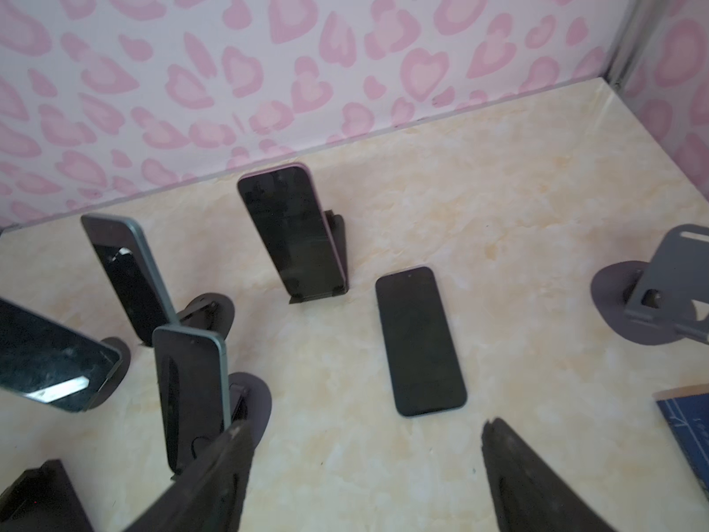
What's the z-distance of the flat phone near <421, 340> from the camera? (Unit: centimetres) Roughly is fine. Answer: It's roughly 31 centimetres from the lens.
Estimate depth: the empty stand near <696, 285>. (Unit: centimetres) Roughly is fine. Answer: I'd estimate 23 centimetres.
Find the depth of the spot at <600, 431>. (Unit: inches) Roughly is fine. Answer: Close to 10 inches.
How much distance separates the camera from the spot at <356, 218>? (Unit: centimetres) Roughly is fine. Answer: It's 42 centimetres away.
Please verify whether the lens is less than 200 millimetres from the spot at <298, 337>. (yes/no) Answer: No.
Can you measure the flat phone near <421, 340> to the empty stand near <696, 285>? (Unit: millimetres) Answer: The distance is about 227 millimetres.
